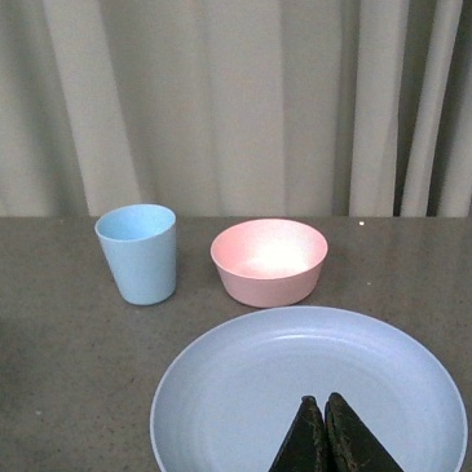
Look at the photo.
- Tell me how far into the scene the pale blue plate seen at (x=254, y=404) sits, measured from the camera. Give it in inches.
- 16.0 inches
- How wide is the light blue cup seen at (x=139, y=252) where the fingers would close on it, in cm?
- 6.8 centimetres
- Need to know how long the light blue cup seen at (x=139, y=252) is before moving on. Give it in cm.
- 10.5 centimetres
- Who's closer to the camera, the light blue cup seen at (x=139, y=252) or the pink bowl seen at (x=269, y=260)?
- The light blue cup
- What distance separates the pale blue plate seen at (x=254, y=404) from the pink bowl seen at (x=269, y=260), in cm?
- 21.9 centimetres
